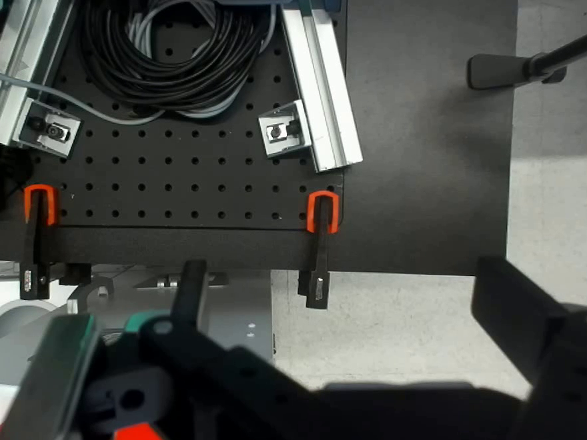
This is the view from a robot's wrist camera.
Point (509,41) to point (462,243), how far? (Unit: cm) 19.2 cm.
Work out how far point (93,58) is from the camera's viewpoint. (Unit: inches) 17.3 in.
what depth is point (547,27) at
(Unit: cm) 122.5 cm.
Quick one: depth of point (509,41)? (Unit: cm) 47.2 cm.
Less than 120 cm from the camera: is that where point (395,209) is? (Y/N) Y.
